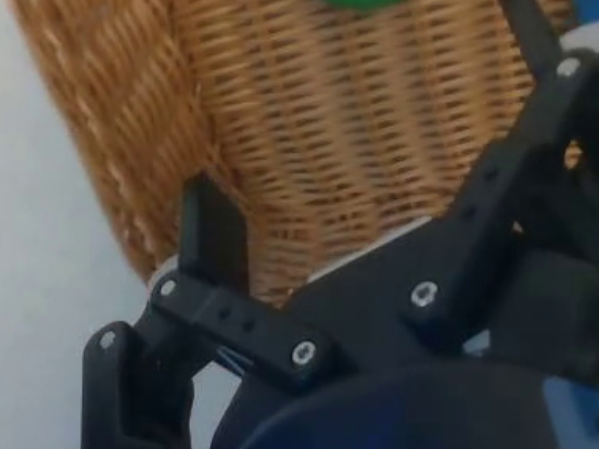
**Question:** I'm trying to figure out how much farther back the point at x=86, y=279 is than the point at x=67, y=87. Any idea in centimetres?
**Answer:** Approx. 12.8 cm.

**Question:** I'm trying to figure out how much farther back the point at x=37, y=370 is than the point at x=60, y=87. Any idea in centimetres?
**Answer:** Approx. 16.6 cm.

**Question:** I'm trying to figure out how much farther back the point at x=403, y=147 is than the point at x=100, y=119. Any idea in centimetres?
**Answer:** Approx. 5.2 cm.

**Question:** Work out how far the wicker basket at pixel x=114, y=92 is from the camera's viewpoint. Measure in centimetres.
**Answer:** Approx. 31.9 cm.

